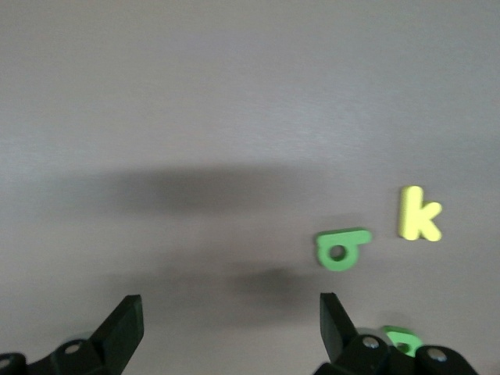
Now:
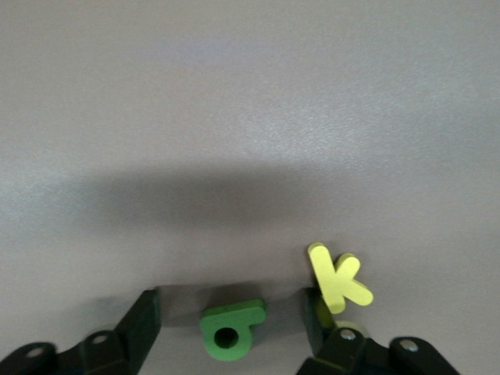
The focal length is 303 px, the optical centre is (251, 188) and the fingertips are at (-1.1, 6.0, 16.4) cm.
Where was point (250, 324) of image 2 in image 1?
[357, 243]
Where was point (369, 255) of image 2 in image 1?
[447, 203]
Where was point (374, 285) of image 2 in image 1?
[446, 227]
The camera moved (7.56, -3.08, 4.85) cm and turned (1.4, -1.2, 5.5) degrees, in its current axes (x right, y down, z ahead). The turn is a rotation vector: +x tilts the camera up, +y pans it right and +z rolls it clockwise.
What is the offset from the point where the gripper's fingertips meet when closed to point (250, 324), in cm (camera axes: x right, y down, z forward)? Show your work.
Match in image 1: (357, 243)
Lens distortion: small
With the camera's turn undone = (357, 243) rotated by (-1.4, 1.2, -5.5) degrees = (370, 240)
Parallax in x = 370 − 250 = 120 px
Pixels from centre = 370 − 251 = 119 px
Depth = (focal length × move right − pixels from centre × move ahead) / parallax = (303 × 7.56 − 119 × 4.85) / 120 = (2290.68 − 577.15) / 120 = 1713.53 / 120 = 14.3 cm
Right of the camera = (x − centre x) × depth / focal length = (250 − 251) × 14.3 / 303 = 0.0 cm
Down from the camera = (y − centre y) × depth / focal length = (324 − 188) × 14.3 / 303 = 6.4 cm
From the fingertips = (right, down, depth) − fingertips = (0.0, 6.4, 14.3) − (-1.1, 6.0, 16.4) = (1.1, 0.4, -2.1) cm
Between the fingers? yes
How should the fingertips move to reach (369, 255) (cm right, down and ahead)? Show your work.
Match in image 1: (447, 203)
Lens distortion: small
With the camera's turn undone = (447, 203) rotated by (-1.4, 1.2, -5.5) degrees = (457, 191)
Parallax in x = 457 − 369 = 88 px
Pixels from centre = 457 − 251 = 206 px
Depth = (focal length × move right − pixels from centre × move ahead) / parallax = (303 × 7.56 − 206 × 4.85) / 88 = (2290.68 − 999.1) / 88 = 1291.58 / 88 = 14.7 cm
Right of the camera = (x − centre x) × depth / focal length = (369 − 251) × 14.7 / 303 = 5.7 cm
Down from the camera = (y − centre y) × depth / focal length = (255 − 188) × 14.7 / 303 = 3.3 cm
From the fingertips = (right, down, depth) − fingertips = (5.7, 3.3, 14.7) − (-1.1, 6.0, 16.4) = (6.8, -2.7, -1.7) cm
Between the fingers? no
